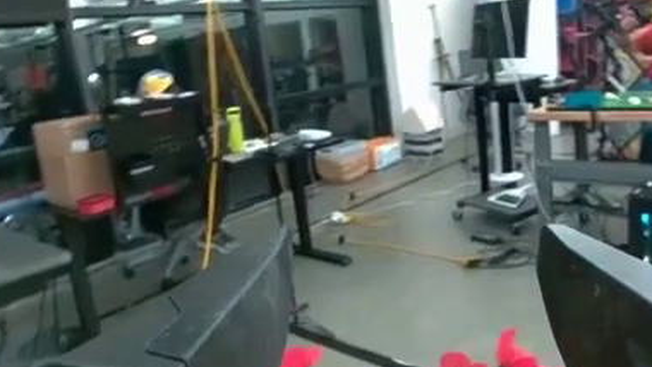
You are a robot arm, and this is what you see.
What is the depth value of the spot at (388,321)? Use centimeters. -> about 270.6 cm
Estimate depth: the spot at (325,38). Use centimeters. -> about 539.0 cm
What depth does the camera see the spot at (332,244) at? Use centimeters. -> about 380.8 cm
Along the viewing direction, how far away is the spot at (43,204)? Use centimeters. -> about 258.0 cm
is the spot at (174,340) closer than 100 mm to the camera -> yep
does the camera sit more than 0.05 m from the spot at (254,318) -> yep
